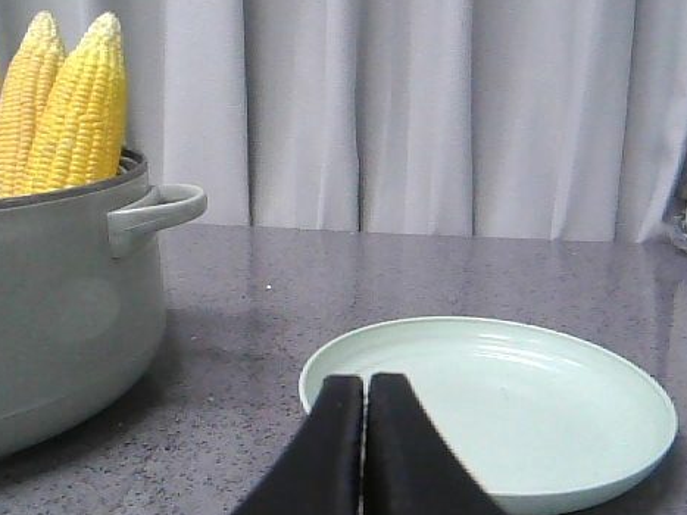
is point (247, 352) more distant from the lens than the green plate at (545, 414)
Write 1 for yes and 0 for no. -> 1
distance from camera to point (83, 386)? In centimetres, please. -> 37.1 cm, roughly.
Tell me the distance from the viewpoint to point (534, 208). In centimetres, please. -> Maybe 80.5 cm.
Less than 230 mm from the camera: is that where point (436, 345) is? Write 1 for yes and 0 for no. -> 0
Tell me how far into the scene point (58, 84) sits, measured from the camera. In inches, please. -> Roughly 16.9 in.
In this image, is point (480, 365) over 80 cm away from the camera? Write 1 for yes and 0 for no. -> 0
